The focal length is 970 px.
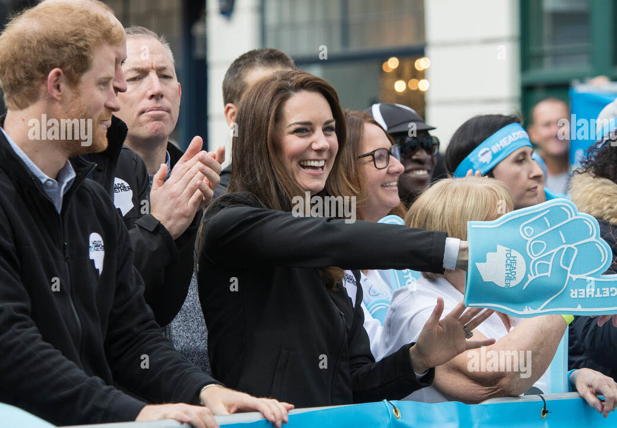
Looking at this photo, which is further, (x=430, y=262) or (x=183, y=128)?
(x=183, y=128)

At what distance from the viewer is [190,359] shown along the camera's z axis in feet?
10.9

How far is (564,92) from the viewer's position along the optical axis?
30.2 ft

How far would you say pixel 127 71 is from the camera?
4.03 m

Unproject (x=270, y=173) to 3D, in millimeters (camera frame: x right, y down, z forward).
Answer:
(-116, -126, 2996)

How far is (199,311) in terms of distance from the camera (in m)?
3.42

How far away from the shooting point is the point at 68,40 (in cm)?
249

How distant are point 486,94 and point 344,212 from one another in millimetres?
6311

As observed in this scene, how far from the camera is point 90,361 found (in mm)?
2550

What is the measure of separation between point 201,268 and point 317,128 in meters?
0.59

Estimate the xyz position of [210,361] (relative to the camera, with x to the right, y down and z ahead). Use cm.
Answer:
(-30, 45, 295)

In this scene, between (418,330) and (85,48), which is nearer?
(85,48)

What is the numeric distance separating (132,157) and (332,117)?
2.94 ft

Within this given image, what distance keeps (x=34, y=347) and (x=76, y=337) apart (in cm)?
21

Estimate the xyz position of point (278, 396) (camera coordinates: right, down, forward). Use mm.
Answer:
(-86, 523, 2774)

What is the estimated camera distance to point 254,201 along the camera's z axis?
2.90 m

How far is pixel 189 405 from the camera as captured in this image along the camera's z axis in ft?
7.99

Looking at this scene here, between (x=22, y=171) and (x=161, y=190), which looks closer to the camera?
(x=22, y=171)

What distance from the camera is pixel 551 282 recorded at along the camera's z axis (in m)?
2.58

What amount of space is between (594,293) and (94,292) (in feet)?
4.39

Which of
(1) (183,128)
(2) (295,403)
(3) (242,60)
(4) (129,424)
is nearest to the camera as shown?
(4) (129,424)

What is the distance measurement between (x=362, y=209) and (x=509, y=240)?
119cm

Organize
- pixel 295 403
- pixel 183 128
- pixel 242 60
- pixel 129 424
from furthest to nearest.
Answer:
pixel 183 128 → pixel 242 60 → pixel 295 403 → pixel 129 424
